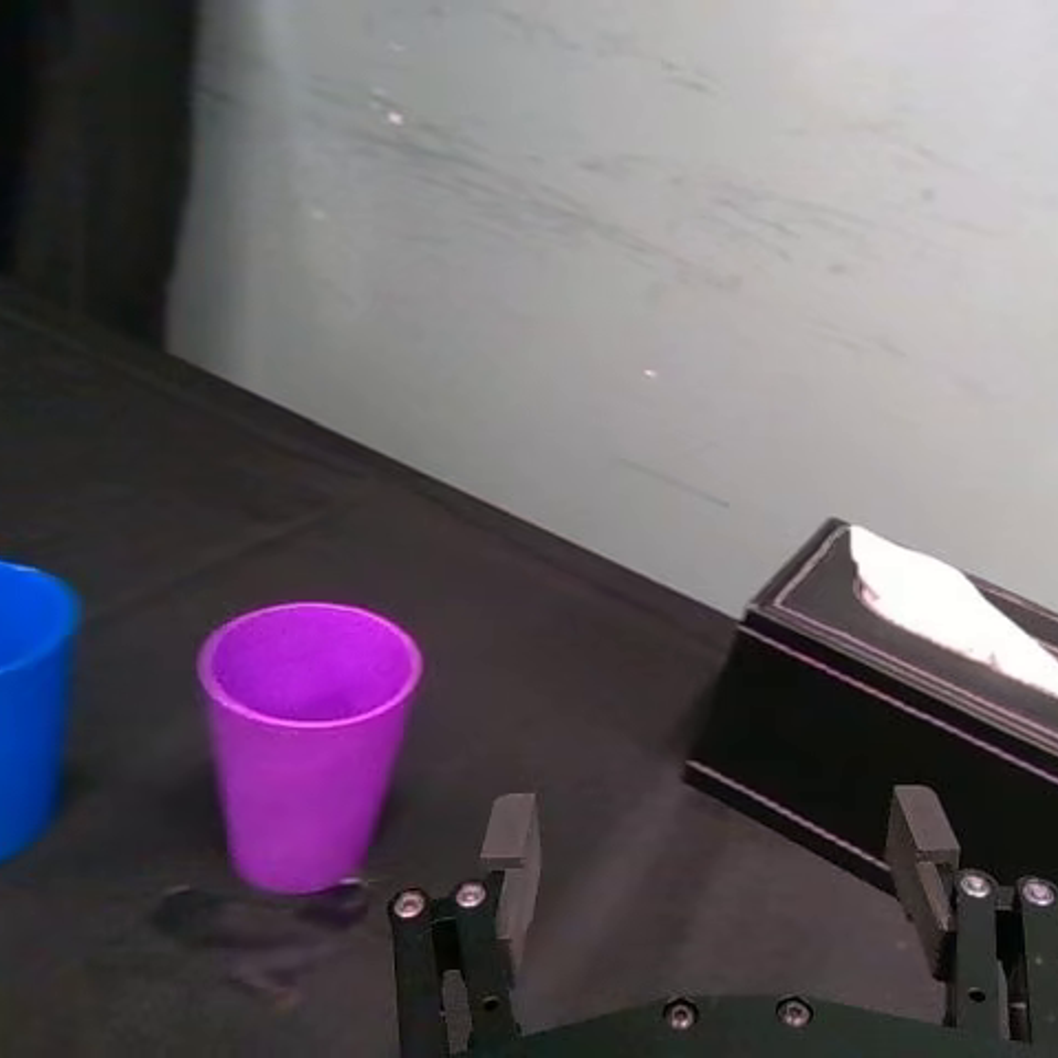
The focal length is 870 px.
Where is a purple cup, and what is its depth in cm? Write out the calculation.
Location: (309, 682)
Edge pixels: (299, 602), (346, 875)
Size in the image = √((346 − 299)² + (875 − 602)²) = 277 px
Physical size ≈ 9.4 cm
Distance from the camera = focal length × physical size / size in the image = 870 × 9.4 / 277 = 29.5 cm
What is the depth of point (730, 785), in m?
0.38
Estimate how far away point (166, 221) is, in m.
0.80
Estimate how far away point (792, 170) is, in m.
0.67
